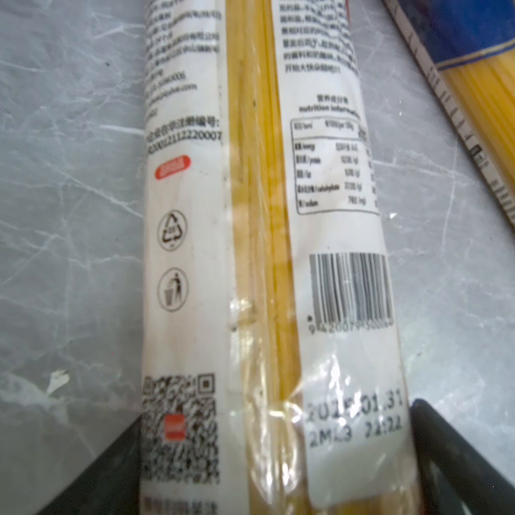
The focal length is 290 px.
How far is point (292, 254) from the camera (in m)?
0.082
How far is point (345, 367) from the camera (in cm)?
7.7
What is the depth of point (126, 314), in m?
0.105
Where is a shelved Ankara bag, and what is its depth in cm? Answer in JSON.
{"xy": [276, 419], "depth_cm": 7.0}
